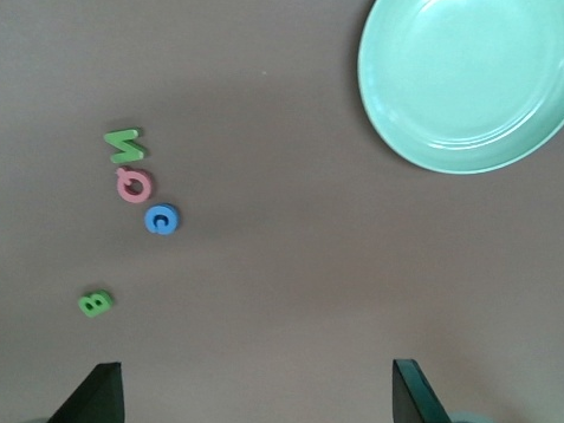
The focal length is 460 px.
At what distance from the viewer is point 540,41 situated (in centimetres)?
38.4

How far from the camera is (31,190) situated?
0.452 metres

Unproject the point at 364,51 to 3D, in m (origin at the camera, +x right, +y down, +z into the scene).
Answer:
(0.068, -0.132, 0.373)

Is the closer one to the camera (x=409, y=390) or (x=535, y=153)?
(x=409, y=390)

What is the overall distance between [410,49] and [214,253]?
27.1 cm

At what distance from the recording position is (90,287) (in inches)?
19.45

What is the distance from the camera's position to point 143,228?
465mm

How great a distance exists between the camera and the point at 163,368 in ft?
1.755

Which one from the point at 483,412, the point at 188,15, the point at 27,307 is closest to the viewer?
the point at 188,15

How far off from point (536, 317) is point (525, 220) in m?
0.122

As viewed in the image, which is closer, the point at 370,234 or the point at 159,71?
the point at 159,71

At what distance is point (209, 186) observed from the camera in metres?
0.446

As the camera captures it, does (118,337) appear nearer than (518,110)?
No

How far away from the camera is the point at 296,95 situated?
411 mm

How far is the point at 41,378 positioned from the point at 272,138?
1.314 feet

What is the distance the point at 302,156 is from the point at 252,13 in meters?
0.133

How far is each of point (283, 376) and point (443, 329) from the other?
0.191 meters

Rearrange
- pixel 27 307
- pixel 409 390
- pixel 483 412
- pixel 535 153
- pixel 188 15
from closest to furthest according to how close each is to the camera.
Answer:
pixel 409 390
pixel 188 15
pixel 535 153
pixel 27 307
pixel 483 412

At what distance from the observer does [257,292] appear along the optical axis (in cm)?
49.2

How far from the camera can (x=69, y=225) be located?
46.5cm

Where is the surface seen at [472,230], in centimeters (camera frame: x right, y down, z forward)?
(19.2, 2.0, 45.9)

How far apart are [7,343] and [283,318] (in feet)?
1.041

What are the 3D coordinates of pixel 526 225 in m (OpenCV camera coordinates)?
(0.247, 0.014, 0.456)
